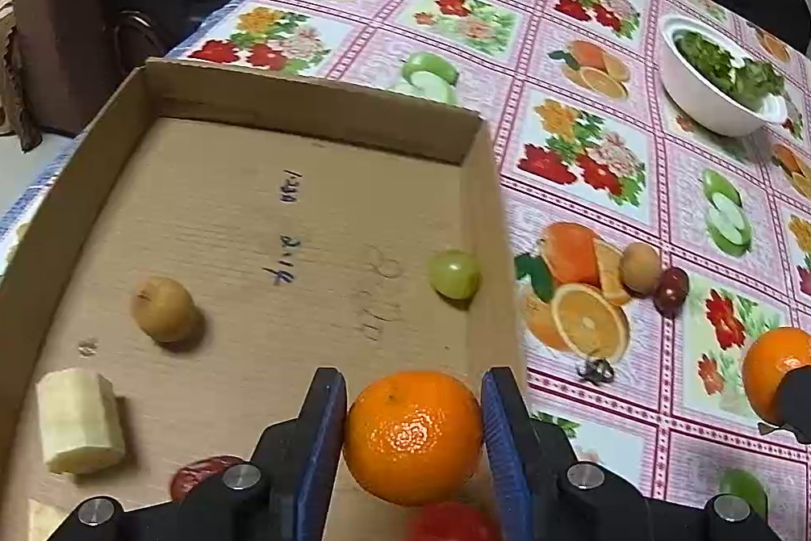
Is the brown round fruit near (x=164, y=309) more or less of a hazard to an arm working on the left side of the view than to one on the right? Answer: more
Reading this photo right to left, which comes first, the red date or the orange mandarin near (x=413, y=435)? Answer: the red date
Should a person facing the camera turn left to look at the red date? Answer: yes
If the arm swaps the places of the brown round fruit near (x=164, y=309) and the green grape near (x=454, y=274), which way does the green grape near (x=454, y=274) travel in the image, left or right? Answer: left
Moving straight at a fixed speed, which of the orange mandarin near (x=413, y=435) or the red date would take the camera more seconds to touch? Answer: the red date
